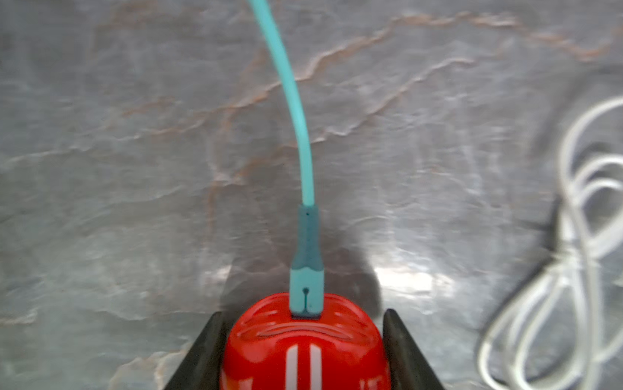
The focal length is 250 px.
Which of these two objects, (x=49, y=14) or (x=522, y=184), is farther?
(x=522, y=184)

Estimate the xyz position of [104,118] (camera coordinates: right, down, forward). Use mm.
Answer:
(-65, -23, 77)

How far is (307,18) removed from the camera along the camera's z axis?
7.5 cm

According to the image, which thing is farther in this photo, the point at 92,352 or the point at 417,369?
the point at 92,352

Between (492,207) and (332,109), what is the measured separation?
0.068 meters

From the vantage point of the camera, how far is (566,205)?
3.76 inches

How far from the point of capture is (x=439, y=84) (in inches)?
3.23

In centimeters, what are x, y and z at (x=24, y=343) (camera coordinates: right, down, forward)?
(-10.5, 5.1, 9.1)

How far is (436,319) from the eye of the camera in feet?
0.338

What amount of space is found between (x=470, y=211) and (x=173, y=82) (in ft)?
0.359

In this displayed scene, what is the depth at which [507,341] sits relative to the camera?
10.8 centimetres

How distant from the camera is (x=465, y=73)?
82 millimetres

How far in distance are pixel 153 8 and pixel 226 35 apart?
2.2 centimetres

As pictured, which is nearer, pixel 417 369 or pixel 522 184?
pixel 417 369

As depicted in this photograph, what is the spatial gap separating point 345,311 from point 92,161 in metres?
0.092

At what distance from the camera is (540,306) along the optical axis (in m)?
0.105

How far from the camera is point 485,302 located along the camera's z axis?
10.3 cm

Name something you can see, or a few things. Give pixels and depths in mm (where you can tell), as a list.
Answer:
- red shaver [304,367]: 67 mm
- teal cable [291,92]
